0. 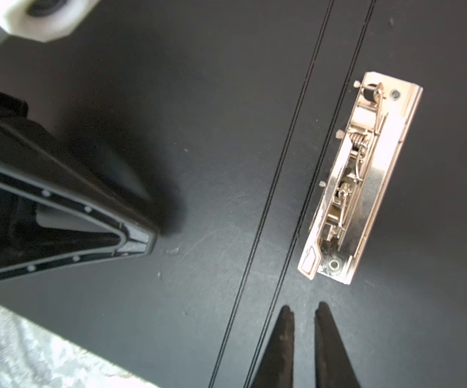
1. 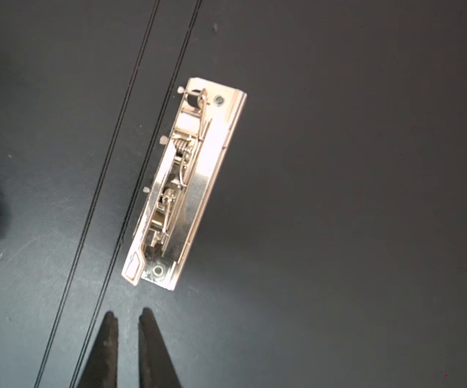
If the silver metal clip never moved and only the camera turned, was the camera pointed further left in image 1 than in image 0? no
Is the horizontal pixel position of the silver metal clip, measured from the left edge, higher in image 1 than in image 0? no
